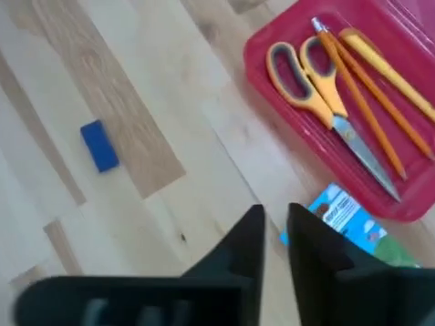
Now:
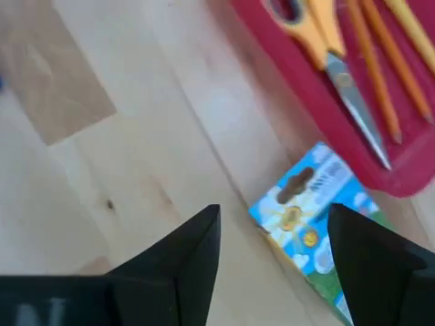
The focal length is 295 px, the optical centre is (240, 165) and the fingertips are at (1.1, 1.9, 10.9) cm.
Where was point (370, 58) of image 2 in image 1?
[371, 116]
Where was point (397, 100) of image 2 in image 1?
[399, 145]
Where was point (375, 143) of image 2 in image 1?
[383, 180]
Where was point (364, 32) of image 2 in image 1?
[362, 98]
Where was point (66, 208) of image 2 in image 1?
[154, 240]
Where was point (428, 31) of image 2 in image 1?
[419, 90]
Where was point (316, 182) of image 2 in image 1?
[330, 214]
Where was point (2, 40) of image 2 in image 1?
[119, 134]
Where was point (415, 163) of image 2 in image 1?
[422, 194]
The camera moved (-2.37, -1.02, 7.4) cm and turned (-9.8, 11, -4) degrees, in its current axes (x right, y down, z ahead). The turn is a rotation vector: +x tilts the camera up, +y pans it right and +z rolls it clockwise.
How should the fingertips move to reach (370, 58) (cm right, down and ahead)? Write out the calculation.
Match in image 1: (371, 116)
Lens distortion: small
With the camera's turn undone = (371, 116) rotated by (9.8, -11, 4) degrees = (316, 74)
Disparity in x = 316 - 370 = -54 px
Pixels from centre = 316 - 240 = 76 px
Depth = (focal length * move right - pixels from centre * move ahead) / disparity = (295 * (-2.37) - 76 * 7.4) / (-54) = (-699.15 - 562.4) / (-54) = -1261.55 / (-54) = 23.4 cm
Right of the camera = (x - centre x) * depth / focal length = (370 - 240) * 23.4 / 295 = 10.3 cm
Down from the camera = (y - centre y) * depth / focal length = (58 - 165) * 23.4 / 295 = -8.5 cm
Offset = (right, down, depth) - fingertips = (10.3, -8.5, 23.4) - (1.1, 1.9, 10.9) = (9.2, -10.4, 12.5) cm
Between the fingers? no
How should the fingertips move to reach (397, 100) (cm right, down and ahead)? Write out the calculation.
Match in image 1: (399, 145)
Lens distortion: small
With the camera's turn undone = (399, 145) rotated by (9.8, -11, 4) degrees = (337, 106)
Disparity in x = 337 - 397 = -60 px
Pixels from centre = 337 - 240 = 97 px
Depth = (focal length * move right - pixels from centre * move ahead) / disparity = (295 * (-2.37) - 97 * 7.4) / (-60) = (-699.15 - 717.8) / (-60) = -1416.95 / (-60) = 23.6 cm
Right of the camera = (x - centre x) * depth / focal length = (397 - 240) * 23.6 / 295 = 12.6 cm
Down from the camera = (y - centre y) * depth / focal length = (100 - 165) * 23.6 / 295 = -5.2 cm
Offset = (right, down, depth) - fingertips = (12.6, -5.2, 23.6) - (1.1, 1.9, 10.9) = (11.5, -7.1, 12.7) cm
Between the fingers? no
